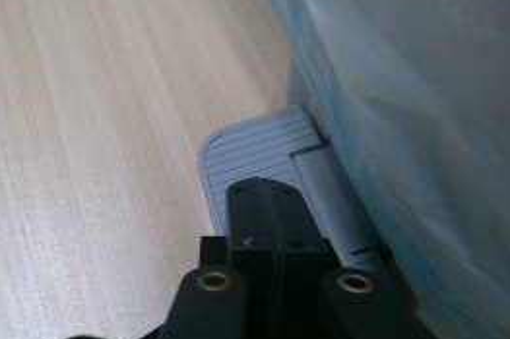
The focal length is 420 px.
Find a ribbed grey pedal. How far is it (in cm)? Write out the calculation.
Pixel: (247, 150)
Edges: (204, 191), (315, 127)
Size in the image = √((315 - 204)² + (191 - 127)²) = 128 px
True size ≈ 3.4 cm
Depth = focal length × true size / size in the image = 420 × 3.4 / 128 = 11.2 cm
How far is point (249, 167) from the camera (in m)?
0.107
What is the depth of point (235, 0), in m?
0.181
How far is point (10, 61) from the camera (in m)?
0.161
